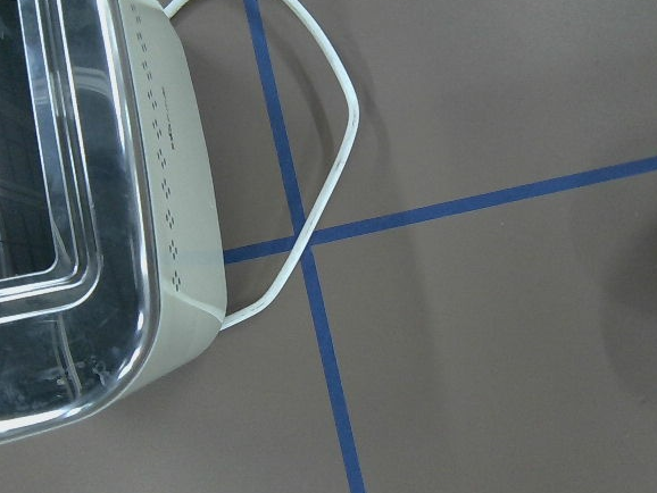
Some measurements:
**What distance separates the spot at 176,139 from the camera? Measure in centimeters. Answer in a sentence.**
The z-distance from the camera to the spot at 176,139 is 26.9 cm.

**In this photo, does the spot at 193,306 lie less than 20 cm from the point the shot was taken from?**
no

**I'm wondering how far the spot at 480,233 is from the spot at 2,284. Measure in centimeters. Answer in a sentence.**
The distance separating the spot at 2,284 and the spot at 480,233 is roughly 29.6 cm.

**What's the length of the vector from the spot at 193,306 to the spot at 176,139? Measure in centimeters. Reply in plain English.**
Straight-line distance, the spot at 193,306 to the spot at 176,139: 8.6 cm.

**Distance from camera to the spot at 649,118 minus distance to the spot at 2,284: what is it? Measure in centimeters. Answer in a sentence.**
The additional distance from the camera to the spot at 649,118, beyond the spot at 2,284, is 19.8 cm.

**Is the spot at 480,233 nearer the camera than the spot at 125,384, or is it the reverse? Answer in a sentence.**
Between the spot at 480,233 and the spot at 125,384, the one more in the foreground is the spot at 125,384.

